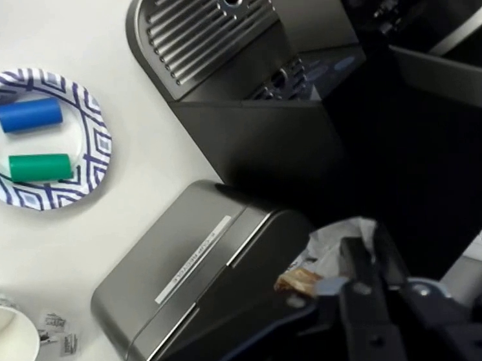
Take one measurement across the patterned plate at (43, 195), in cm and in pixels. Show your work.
True span ~ 14.8 cm
Edge pixels: (3, 201), (65, 78)
Apparent span = sqrt((65 - 3)**2 + (201 - 78)**2) = 138 px
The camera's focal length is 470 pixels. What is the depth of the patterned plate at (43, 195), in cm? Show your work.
Distance = focal length * true span / apparent span = 470 * 14.8 / 138 = 50.4 cm
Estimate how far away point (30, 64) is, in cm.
52.6
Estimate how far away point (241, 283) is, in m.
0.47
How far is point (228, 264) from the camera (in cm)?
47.2
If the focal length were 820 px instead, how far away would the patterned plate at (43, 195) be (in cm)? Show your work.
Distance = focal length * true span / apparent span = 820 * 14.8 / 138 = 87.9 cm
